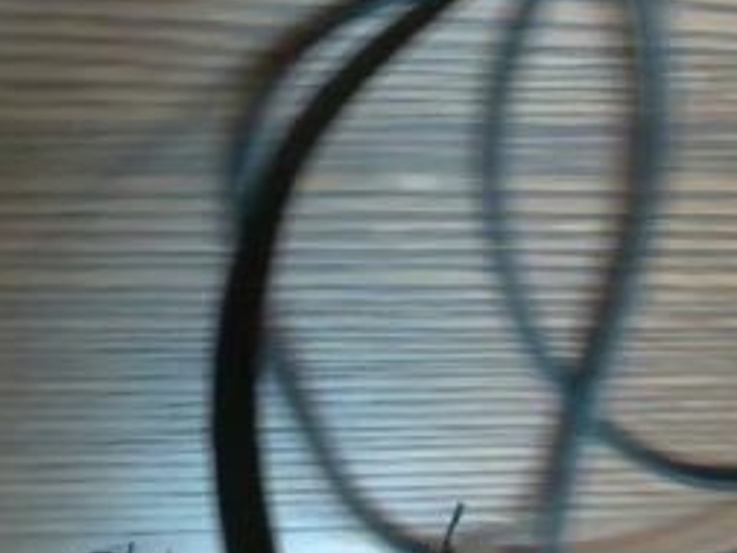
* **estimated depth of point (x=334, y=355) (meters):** 0.193
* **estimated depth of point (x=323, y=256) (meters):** 0.185
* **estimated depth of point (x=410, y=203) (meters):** 0.184
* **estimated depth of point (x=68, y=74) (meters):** 0.166
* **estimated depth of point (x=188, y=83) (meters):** 0.170
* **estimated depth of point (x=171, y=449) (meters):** 0.196
